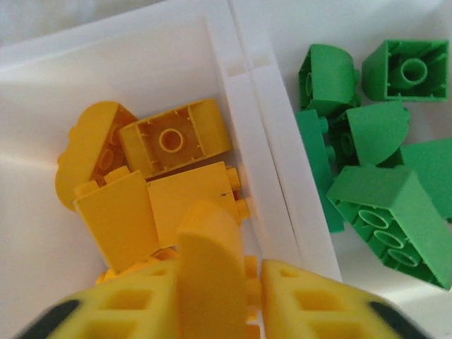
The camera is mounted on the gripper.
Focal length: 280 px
Centering the claw on the curved yellow lego seen at (x=209, y=239) means moving it 0.4 centimeters to the left and 2.2 centimeters up.
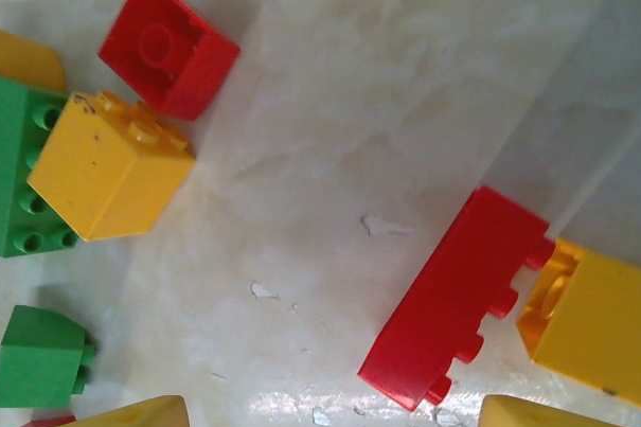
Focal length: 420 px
Centering the claw on the yellow brick seen at (x=607, y=318) means moving it 6.6 centimeters to the right and 1.6 centimeters up.
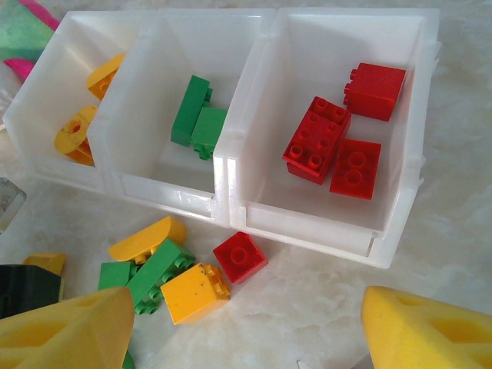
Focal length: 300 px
Centering the claw on the containers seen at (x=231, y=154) means moving it 1.1 centimeters to the left and 0.2 centimeters up.
